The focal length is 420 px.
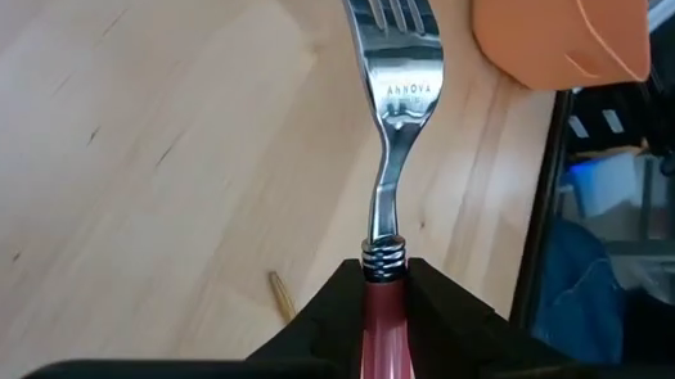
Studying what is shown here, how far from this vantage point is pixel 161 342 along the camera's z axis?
15.8 cm

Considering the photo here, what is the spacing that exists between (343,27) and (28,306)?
193mm

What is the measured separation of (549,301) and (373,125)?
0.758 feet

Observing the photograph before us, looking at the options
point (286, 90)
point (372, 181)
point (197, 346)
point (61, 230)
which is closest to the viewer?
point (61, 230)

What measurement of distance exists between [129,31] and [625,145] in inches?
25.89

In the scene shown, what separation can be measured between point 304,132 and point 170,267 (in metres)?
0.090

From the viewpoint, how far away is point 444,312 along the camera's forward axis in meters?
0.073

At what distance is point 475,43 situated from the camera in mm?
319

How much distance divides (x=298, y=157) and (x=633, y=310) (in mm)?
662

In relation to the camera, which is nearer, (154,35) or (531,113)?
(154,35)

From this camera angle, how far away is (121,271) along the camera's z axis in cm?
15.2

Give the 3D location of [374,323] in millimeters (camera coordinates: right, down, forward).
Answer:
(9, 31, 96)

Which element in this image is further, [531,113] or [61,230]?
[531,113]

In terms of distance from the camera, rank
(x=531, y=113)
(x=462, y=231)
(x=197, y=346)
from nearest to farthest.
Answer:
1. (x=197, y=346)
2. (x=462, y=231)
3. (x=531, y=113)

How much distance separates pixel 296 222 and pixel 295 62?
0.080 m

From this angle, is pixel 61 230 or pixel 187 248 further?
pixel 187 248

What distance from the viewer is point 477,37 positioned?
31.5 centimetres

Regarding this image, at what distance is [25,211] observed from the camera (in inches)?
5.34

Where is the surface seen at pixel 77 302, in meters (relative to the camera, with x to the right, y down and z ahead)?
(-0.090, 0.039, 0.142)

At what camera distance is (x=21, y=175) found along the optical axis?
5.35 inches

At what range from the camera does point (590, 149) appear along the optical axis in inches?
24.58

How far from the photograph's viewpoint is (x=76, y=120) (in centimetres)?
14.8

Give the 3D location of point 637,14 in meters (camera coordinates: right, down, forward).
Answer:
(0.244, -0.142, 0.337)
